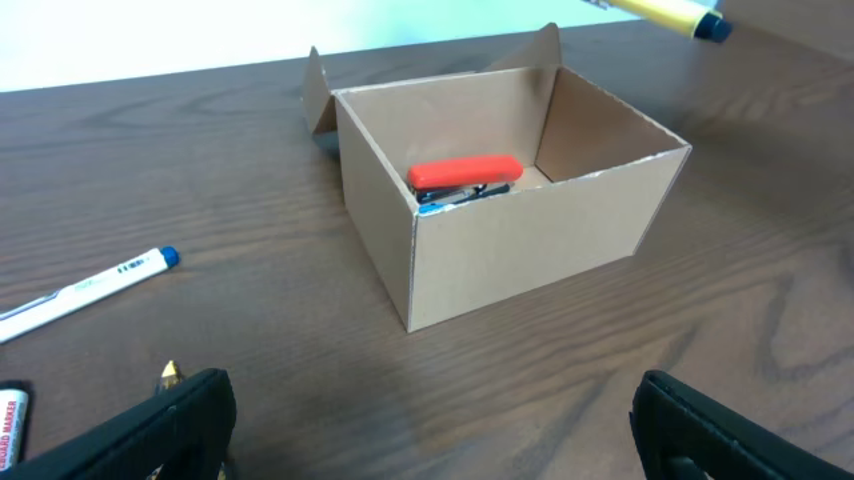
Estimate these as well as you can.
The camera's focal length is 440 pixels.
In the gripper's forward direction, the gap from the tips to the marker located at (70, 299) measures 148 mm.
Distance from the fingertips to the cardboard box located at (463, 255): 147 mm.
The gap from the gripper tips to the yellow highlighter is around 237 mm.
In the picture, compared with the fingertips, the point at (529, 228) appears higher.
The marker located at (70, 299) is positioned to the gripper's left.
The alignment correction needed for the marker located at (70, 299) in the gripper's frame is 219 mm to the left and 75 mm down.
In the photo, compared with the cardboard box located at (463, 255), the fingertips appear lower.
